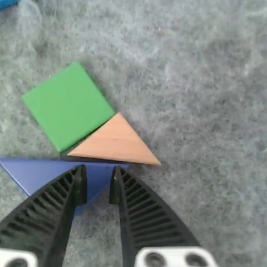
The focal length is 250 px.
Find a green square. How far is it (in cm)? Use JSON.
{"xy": [69, 105], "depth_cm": 13.1}
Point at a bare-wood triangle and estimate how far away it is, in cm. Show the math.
Location: (114, 143)
Opposite edges: (113, 160), (119, 113)
Span in the image = √((119 − 113)² + (160 − 113)²) = 47 px
Actual span ≈ 2.5 cm
Distance from the camera = focal length × actual span ÷ span in the image = 250 × 2.5 ÷ 47 = 13.3 cm
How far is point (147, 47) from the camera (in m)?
0.14
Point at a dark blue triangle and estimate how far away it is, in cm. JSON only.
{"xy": [42, 174], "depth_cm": 12.7}
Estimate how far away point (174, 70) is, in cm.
14.3
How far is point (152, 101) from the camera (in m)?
0.14
